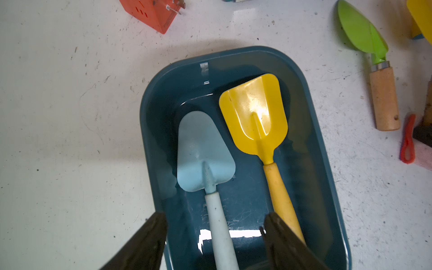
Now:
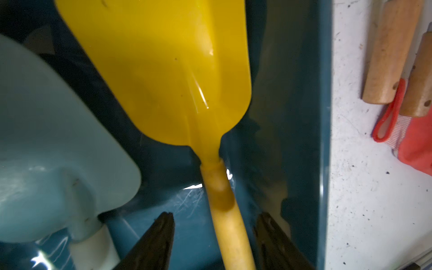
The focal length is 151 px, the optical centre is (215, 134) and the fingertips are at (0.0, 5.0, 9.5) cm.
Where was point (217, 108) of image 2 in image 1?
[271, 135]
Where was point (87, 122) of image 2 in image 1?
[218, 141]
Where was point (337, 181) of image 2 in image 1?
[375, 195]
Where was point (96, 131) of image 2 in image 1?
[220, 145]
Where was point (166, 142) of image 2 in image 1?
[247, 152]
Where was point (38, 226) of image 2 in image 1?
[194, 186]
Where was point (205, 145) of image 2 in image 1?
[265, 153]
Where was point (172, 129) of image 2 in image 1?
[249, 146]
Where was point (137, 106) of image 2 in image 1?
[236, 134]
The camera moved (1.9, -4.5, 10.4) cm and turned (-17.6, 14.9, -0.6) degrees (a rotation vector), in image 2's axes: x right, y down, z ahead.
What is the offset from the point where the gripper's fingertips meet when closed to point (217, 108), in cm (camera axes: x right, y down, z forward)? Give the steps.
Match in image 1: (271, 135)
Lens distortion: small, but non-square pixels can throw off triangulation
Depth ≈ 9.1 cm
Right of the camera = (x − centre x) × depth ÷ focal length = (217 − 215) × 9.1 ÷ 151 = 0.1 cm
Down from the camera = (y − centre y) × depth ÷ focal length = (108 − 134) × 9.1 ÷ 151 = -1.6 cm
Offset = (right, down, depth) − fingertips = (0.1, -1.6, 9.1) − (0.0, 5.0, 9.5) = (0.1, -6.6, -0.4) cm
Between the fingers? no
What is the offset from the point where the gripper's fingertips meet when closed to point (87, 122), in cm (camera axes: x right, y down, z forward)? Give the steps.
Match in image 1: (218, 141)
Lens distortion: small
With the camera's turn undone = (218, 141) rotated by (17.6, -14.9, 0.6) degrees = (177, 93)
Disparity in x = 177 − 87 = 90 px
Pixels from centre = 177 − 215 = -38 px
Depth = (focal length × move right − pixels from centre × move ahead) ÷ disparity = (151 × 1.9 − (-38) × 10.4) ÷ 90 = (286.9 − (-395.2)) ÷ 90 = 682.1 ÷ 90 = 7.6 cm
Right of the camera = (x − centre x) × depth ÷ focal length = (87 − 215) × 7.6 ÷ 151 = -6.4 cm
Down from the camera = (y − centre y) × depth ÷ focal length = (122 − 134) × 7.6 ÷ 151 = -0.6 cm
Offset = (right, down, depth) − fingertips = (-6.4, -0.6, 7.6) − (0.0, 5.0, 9.5) = (-6.4, -5.6, -1.9) cm
Between the fingers? no
